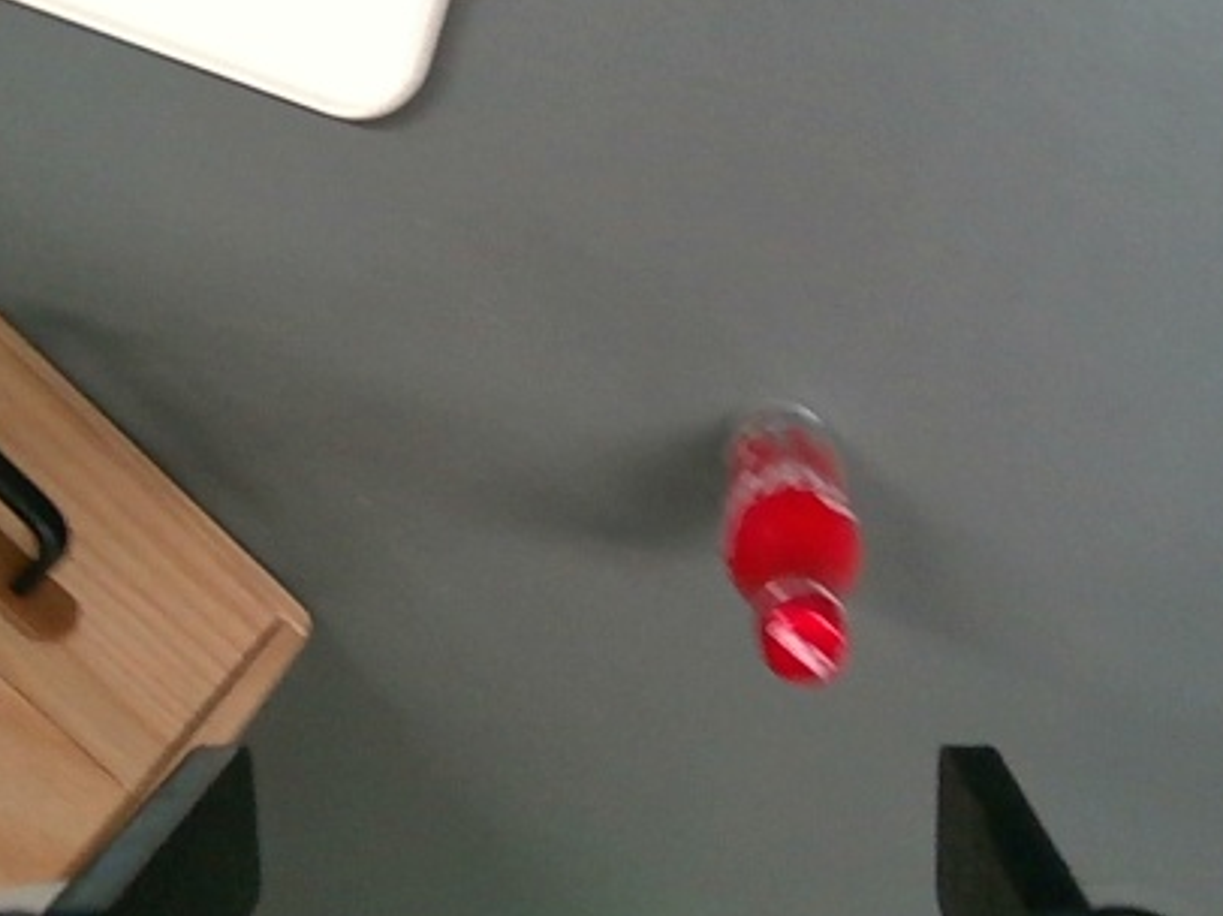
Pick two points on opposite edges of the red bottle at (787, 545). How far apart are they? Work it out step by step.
Actual size ≈ 5.1 cm
Edge pixels: (724, 545), (860, 545)
Size in pixels = 860 − 724 = 136 px
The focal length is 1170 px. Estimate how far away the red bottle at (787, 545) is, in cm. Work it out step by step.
Depth = focal length × actual size ÷ size in pixels = 1170 × 5.1 ÷ 136 = 43.9 cm
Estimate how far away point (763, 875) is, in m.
0.62
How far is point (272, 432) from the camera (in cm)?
56.8
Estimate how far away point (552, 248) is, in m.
0.54
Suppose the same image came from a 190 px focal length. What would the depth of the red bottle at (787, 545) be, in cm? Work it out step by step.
Depth = focal length × actual size ÷ size in pixels = 190 × 5.1 ÷ 136 = 7.1 cm
